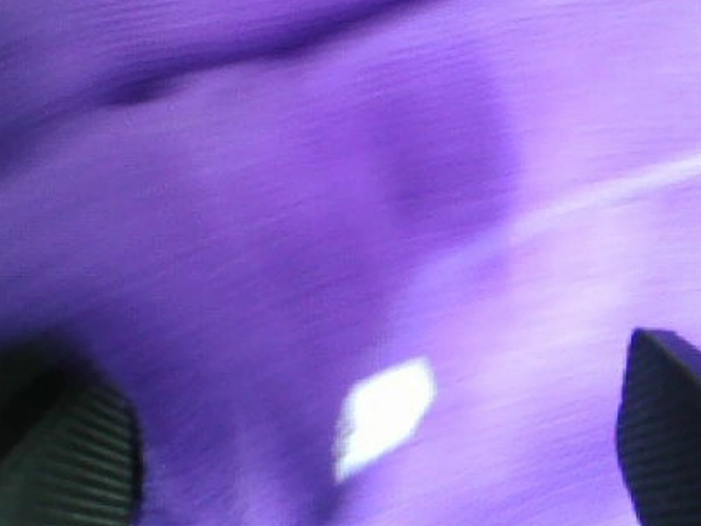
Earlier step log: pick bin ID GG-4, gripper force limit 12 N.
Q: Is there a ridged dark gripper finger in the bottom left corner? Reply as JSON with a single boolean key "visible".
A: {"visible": true}
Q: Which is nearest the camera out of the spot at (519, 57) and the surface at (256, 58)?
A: surface at (256, 58)
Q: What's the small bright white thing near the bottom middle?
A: It's a blurry white four-sided patch, but I can't tell exactly what it is.
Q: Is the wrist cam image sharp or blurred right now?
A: Blurred
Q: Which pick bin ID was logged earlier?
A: GG-4
